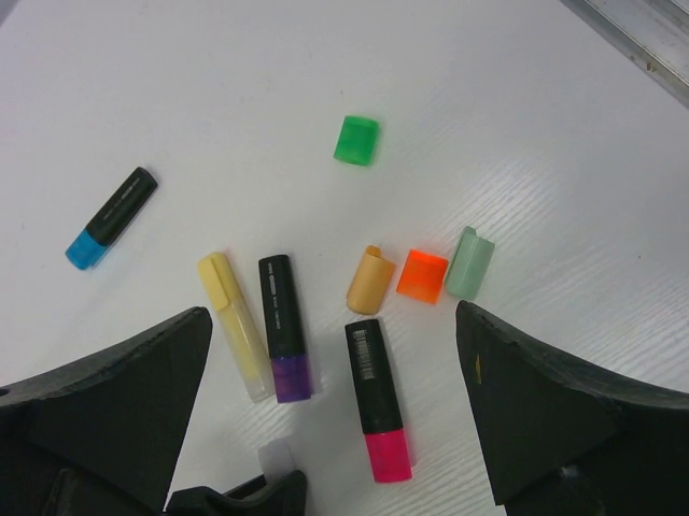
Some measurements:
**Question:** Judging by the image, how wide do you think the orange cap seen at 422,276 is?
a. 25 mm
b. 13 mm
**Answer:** a

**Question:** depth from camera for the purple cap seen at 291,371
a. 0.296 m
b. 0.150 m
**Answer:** a

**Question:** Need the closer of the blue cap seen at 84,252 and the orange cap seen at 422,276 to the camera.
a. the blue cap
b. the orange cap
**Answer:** b

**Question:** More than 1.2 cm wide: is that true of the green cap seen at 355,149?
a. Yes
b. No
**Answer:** a

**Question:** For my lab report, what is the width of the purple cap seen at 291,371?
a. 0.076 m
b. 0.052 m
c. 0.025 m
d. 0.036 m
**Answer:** c

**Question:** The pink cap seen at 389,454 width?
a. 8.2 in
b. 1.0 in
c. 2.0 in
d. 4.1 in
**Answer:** b

